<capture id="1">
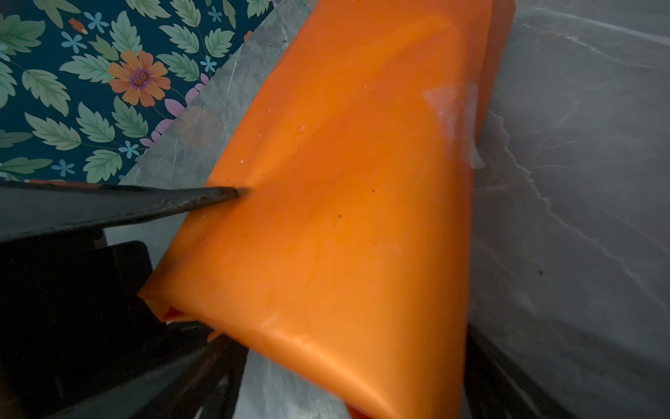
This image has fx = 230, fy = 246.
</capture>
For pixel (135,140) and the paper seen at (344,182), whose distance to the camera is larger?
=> Pixel (135,140)
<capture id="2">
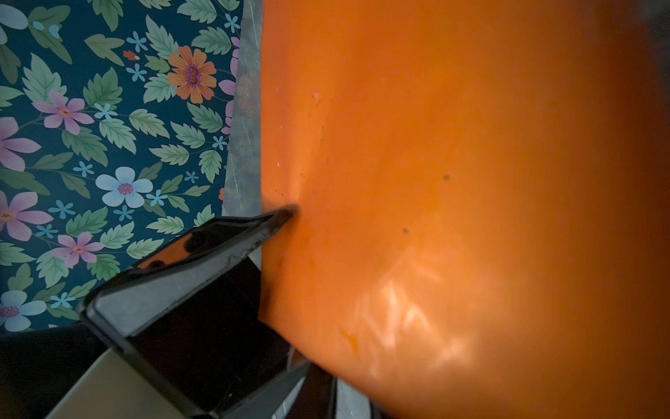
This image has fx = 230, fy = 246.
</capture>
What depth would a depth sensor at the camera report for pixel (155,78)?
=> Approximately 48.8 centimetres
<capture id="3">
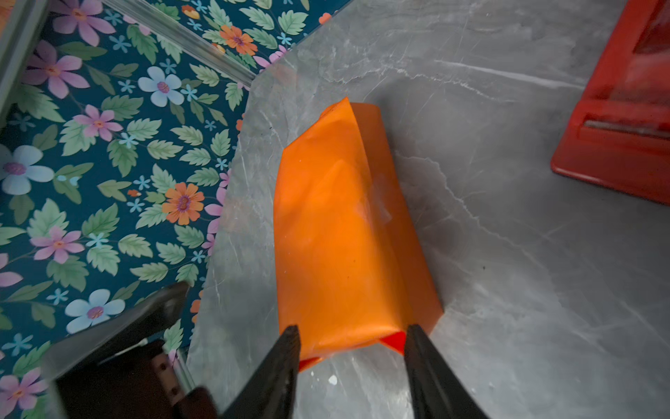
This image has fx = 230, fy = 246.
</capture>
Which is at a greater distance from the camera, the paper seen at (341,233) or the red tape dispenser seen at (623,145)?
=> The paper
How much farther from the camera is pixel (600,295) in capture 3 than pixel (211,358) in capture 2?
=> 2.1 centimetres
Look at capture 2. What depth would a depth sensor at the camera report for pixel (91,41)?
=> Approximately 42.6 centimetres
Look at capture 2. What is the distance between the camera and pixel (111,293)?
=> Approximately 9.3 centimetres
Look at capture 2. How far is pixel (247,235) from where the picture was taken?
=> Approximately 9.1 centimetres
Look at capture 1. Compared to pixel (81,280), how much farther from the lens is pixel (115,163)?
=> Approximately 39.6 centimetres
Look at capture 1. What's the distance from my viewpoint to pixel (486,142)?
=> Approximately 15.4 centimetres
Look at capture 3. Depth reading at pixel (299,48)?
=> Approximately 50.4 centimetres
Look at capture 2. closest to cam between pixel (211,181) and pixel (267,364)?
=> Pixel (267,364)
